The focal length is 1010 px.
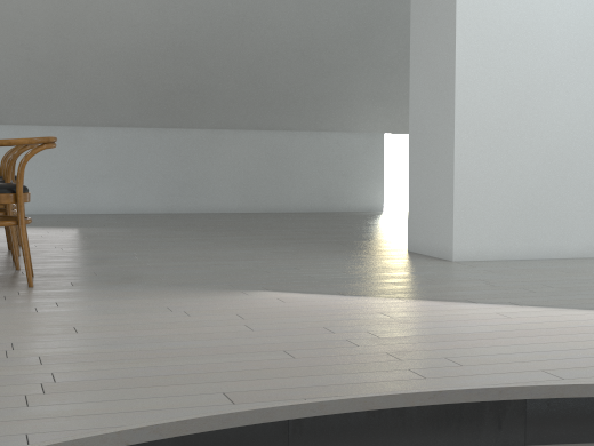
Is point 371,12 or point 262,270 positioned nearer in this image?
point 262,270

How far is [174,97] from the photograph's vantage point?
10.4 m

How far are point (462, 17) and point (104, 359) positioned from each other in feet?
12.4

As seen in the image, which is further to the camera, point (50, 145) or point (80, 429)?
point (50, 145)

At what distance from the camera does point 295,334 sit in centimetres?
375

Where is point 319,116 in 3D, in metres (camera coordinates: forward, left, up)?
(11.11, -0.25, 1.18)

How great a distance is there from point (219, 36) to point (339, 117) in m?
2.00

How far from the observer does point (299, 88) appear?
1064 centimetres

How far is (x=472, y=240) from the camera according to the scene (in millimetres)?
6349

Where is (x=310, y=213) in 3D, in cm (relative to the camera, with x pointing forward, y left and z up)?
(1119, -15, 11)

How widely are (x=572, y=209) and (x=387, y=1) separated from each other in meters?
3.87

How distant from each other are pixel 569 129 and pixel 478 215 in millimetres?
862

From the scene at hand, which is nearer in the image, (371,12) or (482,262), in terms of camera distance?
(482,262)

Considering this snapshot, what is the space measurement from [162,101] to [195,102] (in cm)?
35

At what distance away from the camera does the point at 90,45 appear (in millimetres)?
9552

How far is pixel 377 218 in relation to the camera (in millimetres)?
10342

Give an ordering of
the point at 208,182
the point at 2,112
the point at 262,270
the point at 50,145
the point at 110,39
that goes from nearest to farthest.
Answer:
the point at 50,145 < the point at 262,270 < the point at 110,39 < the point at 2,112 < the point at 208,182

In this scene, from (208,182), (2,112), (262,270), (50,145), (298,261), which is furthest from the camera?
(208,182)

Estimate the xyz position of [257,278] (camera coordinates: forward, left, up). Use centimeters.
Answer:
(539, 21, -29)

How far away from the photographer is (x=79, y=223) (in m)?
9.26

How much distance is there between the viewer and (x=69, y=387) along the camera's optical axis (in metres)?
2.91

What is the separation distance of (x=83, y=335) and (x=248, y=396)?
3.60ft

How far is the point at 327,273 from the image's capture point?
5.61 m
